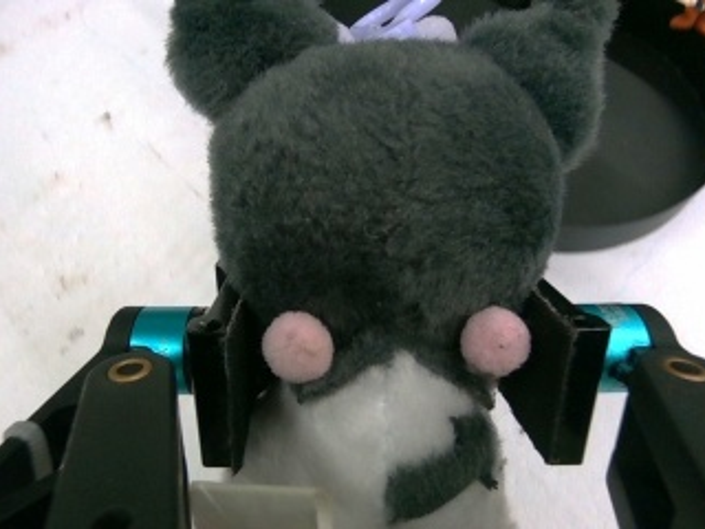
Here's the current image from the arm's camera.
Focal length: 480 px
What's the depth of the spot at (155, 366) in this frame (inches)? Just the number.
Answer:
2.6
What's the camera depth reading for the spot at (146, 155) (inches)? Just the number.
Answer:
11.1
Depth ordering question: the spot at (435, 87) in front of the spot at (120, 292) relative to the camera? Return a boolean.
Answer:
true
